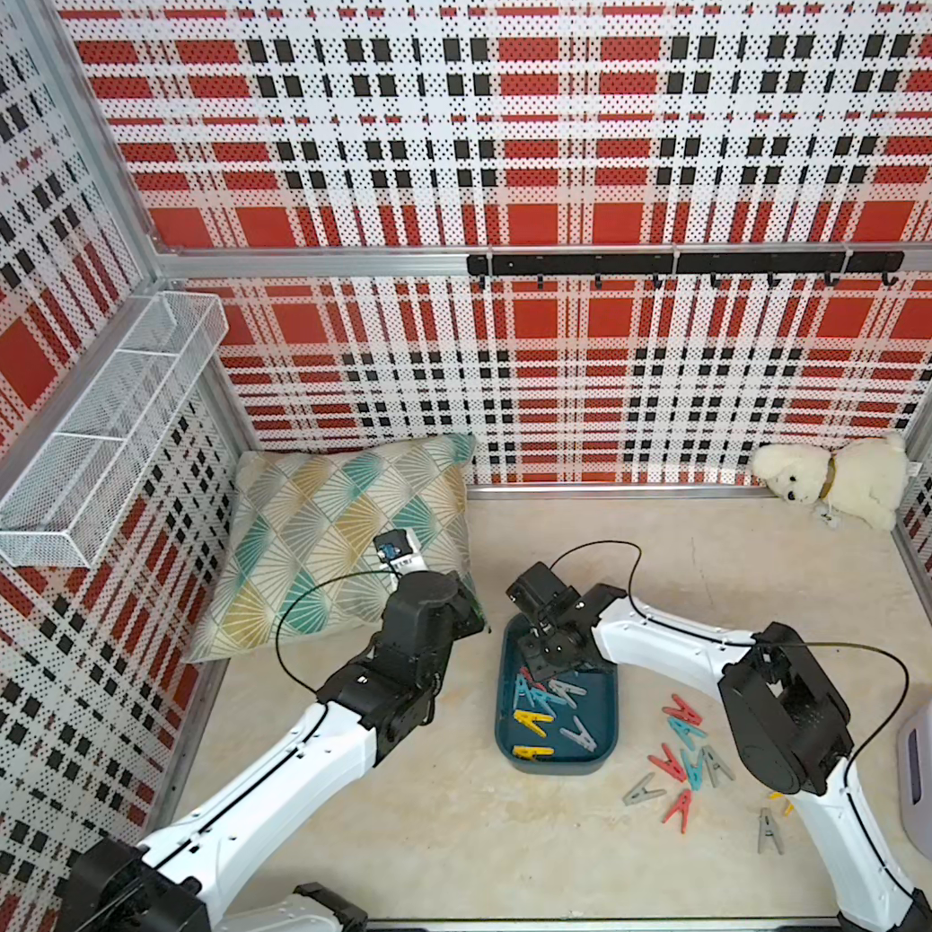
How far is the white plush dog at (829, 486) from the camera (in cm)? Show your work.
True size ≈ 14.3 cm
Opposite edges: (829, 446), (829, 526)
Size in pixels = 526 − 446 = 80 px
Focal length ≈ 660 px
Distance = focal length × true size / size in pixels = 660 × 14.3 / 80 = 118.0 cm
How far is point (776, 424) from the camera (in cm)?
119.3
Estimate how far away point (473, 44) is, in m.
0.740
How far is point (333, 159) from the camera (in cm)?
83.0
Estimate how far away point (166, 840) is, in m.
0.438
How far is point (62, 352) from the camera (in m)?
0.763
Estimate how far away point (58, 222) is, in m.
0.762
